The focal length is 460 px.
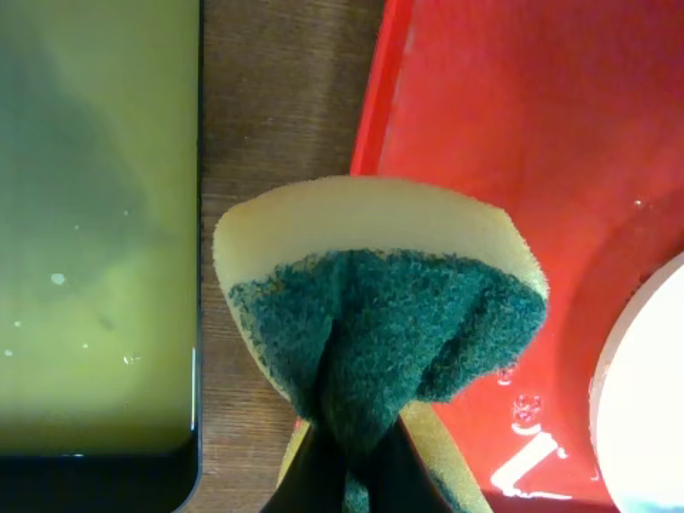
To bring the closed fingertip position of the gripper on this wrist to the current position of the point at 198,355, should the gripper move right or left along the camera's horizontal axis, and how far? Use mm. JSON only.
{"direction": "left", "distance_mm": 67}

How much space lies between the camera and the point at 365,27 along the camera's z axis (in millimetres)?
194

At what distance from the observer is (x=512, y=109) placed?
8.08 inches

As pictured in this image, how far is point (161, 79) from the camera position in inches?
7.37

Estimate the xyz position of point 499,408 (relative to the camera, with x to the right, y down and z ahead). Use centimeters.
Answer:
(8.1, 7.7, 23.2)

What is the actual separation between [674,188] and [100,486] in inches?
11.72

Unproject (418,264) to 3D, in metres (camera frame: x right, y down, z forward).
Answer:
(0.011, 0.001, 0.064)

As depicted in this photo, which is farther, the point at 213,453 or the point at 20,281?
the point at 213,453

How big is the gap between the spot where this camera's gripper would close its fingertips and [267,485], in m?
0.161

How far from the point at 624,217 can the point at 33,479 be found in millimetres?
293

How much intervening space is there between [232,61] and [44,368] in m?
0.153

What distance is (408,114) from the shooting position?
201 mm

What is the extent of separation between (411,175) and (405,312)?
14.6 centimetres

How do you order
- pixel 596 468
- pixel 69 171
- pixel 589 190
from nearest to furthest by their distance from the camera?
pixel 69 171 < pixel 589 190 < pixel 596 468

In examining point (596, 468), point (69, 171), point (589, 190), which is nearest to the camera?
point (69, 171)

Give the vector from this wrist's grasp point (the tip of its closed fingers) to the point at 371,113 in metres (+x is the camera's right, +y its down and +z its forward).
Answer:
(0.009, -0.094, 0.098)

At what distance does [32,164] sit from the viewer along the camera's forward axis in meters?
0.188

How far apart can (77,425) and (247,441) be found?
0.075 m

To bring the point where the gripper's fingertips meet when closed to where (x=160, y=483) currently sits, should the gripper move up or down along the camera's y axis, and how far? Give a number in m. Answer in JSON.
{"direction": "down", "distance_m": 0.063}

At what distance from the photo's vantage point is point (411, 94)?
0.200 metres

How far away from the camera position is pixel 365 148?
7.89 inches

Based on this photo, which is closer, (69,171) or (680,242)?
(69,171)

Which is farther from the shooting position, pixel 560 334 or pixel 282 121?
pixel 560 334

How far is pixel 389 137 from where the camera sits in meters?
0.202

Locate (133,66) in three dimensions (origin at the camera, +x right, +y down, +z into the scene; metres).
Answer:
(-0.082, -0.075, 0.185)

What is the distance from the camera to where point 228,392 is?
0.217 metres

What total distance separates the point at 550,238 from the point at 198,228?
162 millimetres
